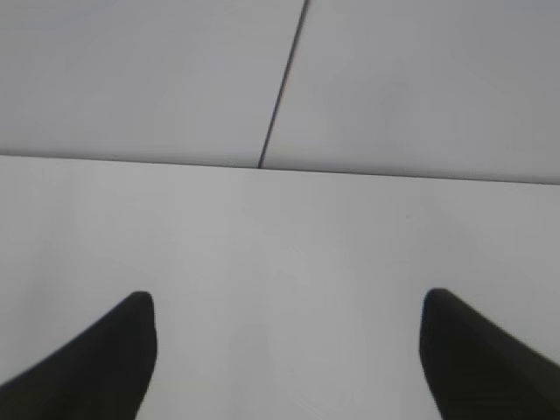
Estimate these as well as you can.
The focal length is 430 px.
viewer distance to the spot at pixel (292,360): 29 cm
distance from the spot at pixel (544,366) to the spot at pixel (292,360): 23 cm
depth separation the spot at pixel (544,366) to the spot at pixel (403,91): 25 cm
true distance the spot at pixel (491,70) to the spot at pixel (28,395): 34 cm
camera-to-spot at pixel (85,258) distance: 30 cm
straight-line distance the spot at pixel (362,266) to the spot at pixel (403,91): 14 cm
